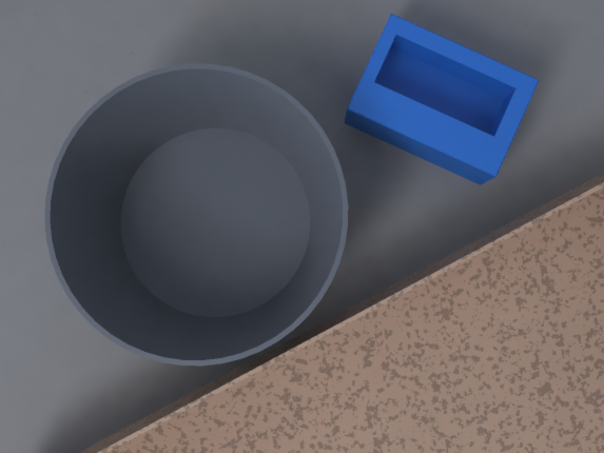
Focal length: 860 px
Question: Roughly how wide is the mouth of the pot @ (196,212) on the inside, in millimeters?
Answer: 111 mm

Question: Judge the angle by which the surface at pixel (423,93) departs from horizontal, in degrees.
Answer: 0 deg

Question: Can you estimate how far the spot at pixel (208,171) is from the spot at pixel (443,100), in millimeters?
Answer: 110 mm

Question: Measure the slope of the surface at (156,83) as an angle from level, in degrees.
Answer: 82 deg

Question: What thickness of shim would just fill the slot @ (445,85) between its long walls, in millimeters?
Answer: 23 mm

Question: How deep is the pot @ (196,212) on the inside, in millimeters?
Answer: 61 mm

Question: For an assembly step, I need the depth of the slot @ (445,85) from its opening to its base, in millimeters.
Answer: 22 mm

